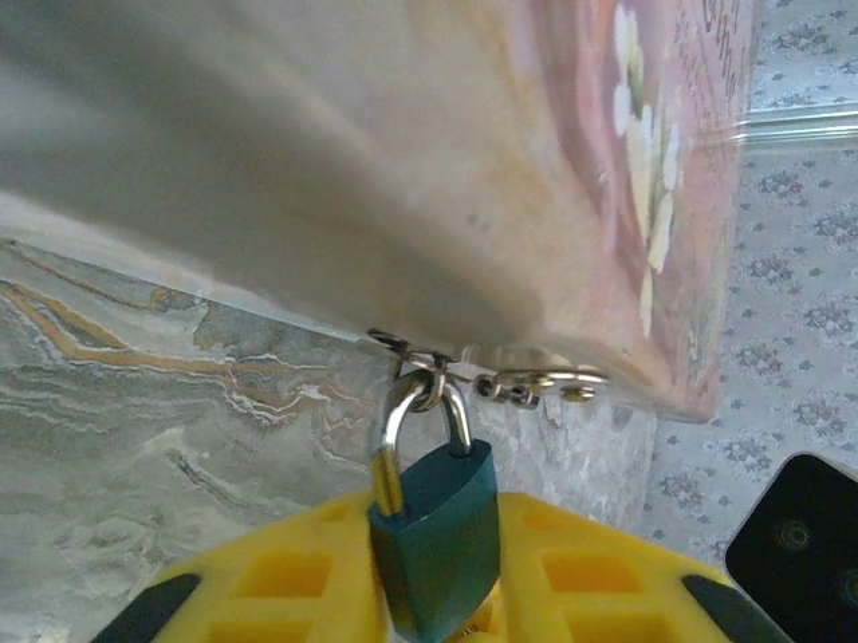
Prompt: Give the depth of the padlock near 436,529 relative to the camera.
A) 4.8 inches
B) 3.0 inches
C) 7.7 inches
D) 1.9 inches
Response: B

